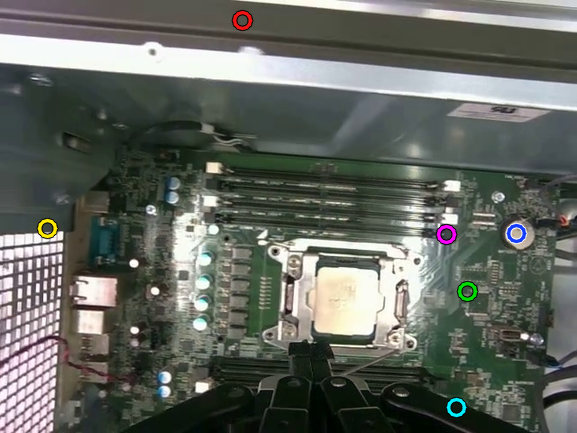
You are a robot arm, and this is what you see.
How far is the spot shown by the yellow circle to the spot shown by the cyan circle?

Around 196 millimeters

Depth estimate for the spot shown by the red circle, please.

Around 84 millimeters

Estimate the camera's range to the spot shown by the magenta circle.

Around 223 millimeters

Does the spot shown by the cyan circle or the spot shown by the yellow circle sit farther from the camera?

The spot shown by the yellow circle

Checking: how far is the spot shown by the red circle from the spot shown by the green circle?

Around 227 millimeters

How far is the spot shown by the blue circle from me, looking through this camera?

Around 235 millimeters

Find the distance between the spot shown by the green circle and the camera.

Around 241 millimeters

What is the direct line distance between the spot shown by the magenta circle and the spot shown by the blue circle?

Around 54 millimeters

